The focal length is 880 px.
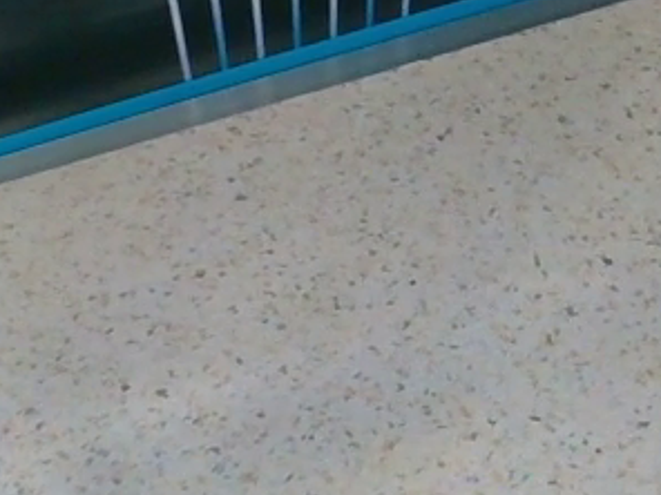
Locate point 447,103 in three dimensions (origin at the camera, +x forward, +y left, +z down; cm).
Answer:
(39.2, -5.0, -6.3)

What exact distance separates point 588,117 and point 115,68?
0.208 meters

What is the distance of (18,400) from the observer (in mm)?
316

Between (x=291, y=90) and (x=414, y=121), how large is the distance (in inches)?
2.35

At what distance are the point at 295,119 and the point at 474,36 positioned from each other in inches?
3.98

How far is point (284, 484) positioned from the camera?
30.3 centimetres

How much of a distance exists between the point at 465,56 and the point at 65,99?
184 millimetres

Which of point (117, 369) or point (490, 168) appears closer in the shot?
point (117, 369)

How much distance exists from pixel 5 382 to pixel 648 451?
9.14 inches

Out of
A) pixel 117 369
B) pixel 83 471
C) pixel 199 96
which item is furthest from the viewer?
pixel 199 96

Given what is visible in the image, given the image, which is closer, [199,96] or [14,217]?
[14,217]

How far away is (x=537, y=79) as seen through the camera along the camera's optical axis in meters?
0.399

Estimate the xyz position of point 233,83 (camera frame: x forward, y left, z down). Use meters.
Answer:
(0.411, 0.046, -0.077)

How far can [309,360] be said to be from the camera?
328 mm

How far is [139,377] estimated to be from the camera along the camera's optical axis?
1.057ft

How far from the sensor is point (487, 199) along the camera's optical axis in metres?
0.366

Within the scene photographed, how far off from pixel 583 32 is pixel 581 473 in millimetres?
206

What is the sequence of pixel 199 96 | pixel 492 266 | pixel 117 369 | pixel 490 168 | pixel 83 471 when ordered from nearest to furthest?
pixel 83 471
pixel 117 369
pixel 492 266
pixel 490 168
pixel 199 96

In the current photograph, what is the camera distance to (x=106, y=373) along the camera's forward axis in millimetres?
323

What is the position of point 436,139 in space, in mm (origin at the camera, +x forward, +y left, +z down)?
(381, -44, -46)

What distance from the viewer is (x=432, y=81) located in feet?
1.309

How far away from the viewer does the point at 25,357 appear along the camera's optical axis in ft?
1.067

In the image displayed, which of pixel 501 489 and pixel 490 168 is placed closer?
pixel 501 489
